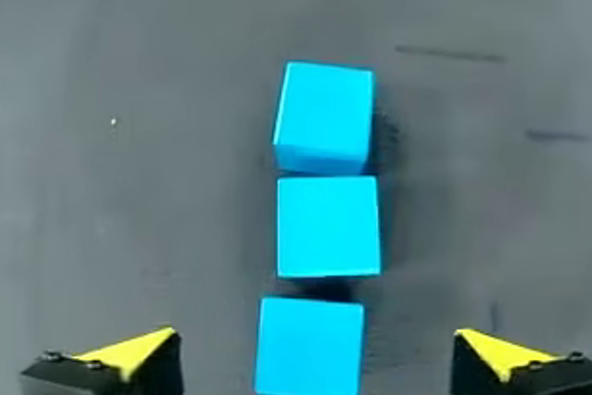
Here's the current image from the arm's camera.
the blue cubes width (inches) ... 1.2
